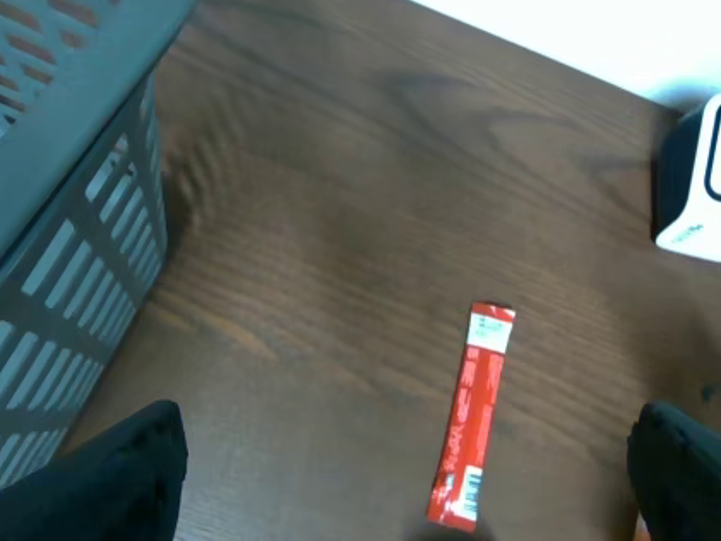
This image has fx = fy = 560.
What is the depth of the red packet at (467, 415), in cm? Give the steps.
Physical size ≈ 3.0 cm
Endpoints: (450, 412), (491, 420)
Size in the image = √((491 - 450)² + (420 - 412)²) = 42 px
Depth = focal length · physical size / size in the image = 560 · 3.0 / 42 = 40.0 cm
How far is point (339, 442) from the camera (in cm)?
38.0
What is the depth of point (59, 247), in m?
0.211
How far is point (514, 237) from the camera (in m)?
0.466
